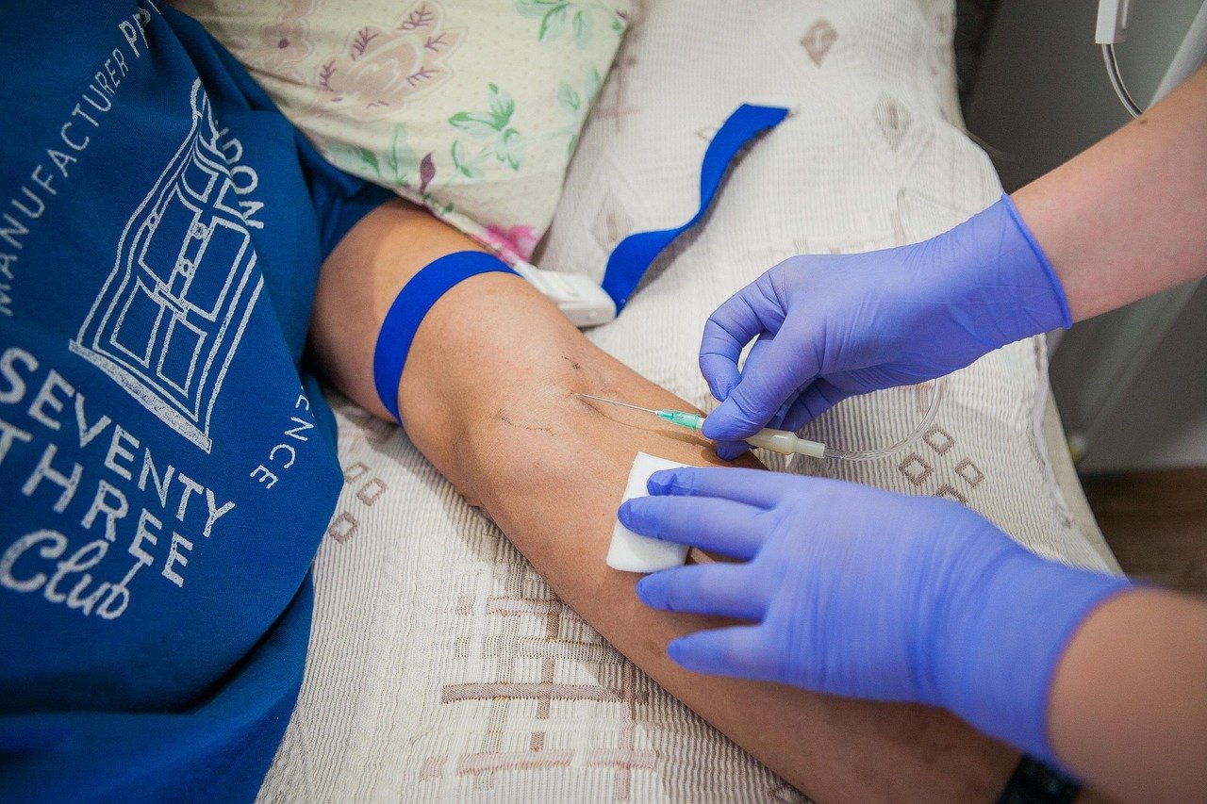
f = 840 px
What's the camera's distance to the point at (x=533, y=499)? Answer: 443 millimeters
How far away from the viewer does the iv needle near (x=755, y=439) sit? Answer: 444 millimeters
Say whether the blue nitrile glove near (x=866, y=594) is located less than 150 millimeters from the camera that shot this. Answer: no
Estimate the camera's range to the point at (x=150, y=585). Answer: 371 millimeters
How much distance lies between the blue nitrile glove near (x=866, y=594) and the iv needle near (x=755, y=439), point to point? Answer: 112 millimeters
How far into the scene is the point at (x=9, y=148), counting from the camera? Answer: 355 millimeters
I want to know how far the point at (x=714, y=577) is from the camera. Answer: 372 millimeters
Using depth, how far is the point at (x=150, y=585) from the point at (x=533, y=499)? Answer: 180 millimeters
